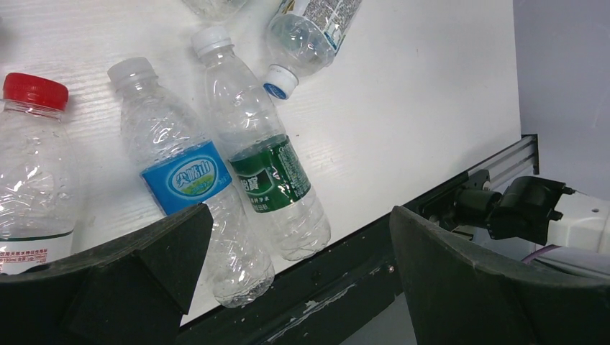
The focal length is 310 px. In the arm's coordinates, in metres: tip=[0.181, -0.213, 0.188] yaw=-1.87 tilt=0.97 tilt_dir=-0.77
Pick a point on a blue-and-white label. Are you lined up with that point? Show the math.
Blue-and-white label: pixel (185, 180)
Where the gripper would land if it went straight down: (220, 187)
Error right in the image ~ -0.027 m
Error up in the image ~ 0.007 m
Image right, in the arm's axes = (cos(yaw), sin(yaw)) = (cos(-1.87), sin(-1.87)) = (-0.295, -0.956)
Image up, in the arm's axes = (-sin(yaw), cos(yaw)) = (0.956, -0.295)
Move = error right * image right + error up * image up = -0.027 * (-0.295, -0.956) + 0.007 * (0.956, -0.295) = (0.015, 0.024) m
New position = tip + move = (0.181, -0.213) + (0.015, 0.024) = (0.196, -0.189) m
Length of the move = sqrt(0.015**2 + 0.024**2) = 0.028 m
Lined up (within 0.02 m)? 0.028 >= 0.02, so no
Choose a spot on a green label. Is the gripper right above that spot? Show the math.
Green label: pixel (274, 180)
Where the gripper would land if it went straight down: (220, 187)
Error right in the image ~ 0.049 m
Error up in the image ~ 0.005 m
Image right, in the arm's axes = (cos(yaw), sin(yaw)) = (cos(-1.87), sin(-1.87)) = (-0.295, -0.956)
Image up, in the arm's axes = (-sin(yaw), cos(yaw)) = (0.956, -0.295)
Move = error right * image right + error up * image up = 0.049 * (-0.295, -0.956) + 0.005 * (0.956, -0.295) = (-0.010, -0.048) m
New position = tip + move = (0.181, -0.213) + (-0.010, -0.048) = (0.171, -0.261) m
Length of the move = sqrt((-0.010)**2 + (-0.048)**2) = 0.049 m
Lined up (within 0.02 m)? 0.049 >= 0.02, so no
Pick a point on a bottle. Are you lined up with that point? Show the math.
Bottle: pixel (172, 152)
Where the gripper would land if it went straight down: (220, 187)
Error right in the image ~ -0.036 m
Error up in the image ~ 0.029 m
Image right, in the arm's axes = (cos(yaw), sin(yaw)) = (cos(-1.87), sin(-1.87)) = (-0.295, -0.956)
Image up, in the arm's axes = (-sin(yaw), cos(yaw)) = (0.956, -0.295)
Move = error right * image right + error up * image up = -0.036 * (-0.295, -0.956) + 0.029 * (0.956, -0.295) = (0.038, 0.026) m
New position = tip + move = (0.181, -0.213) + (0.038, 0.026) = (0.219, -0.187) m
Length of the move = sqrt(0.038**2 + 0.026**2) = 0.046 m
Lined up (within 0.02 m)? 0.046 >= 0.02, so no
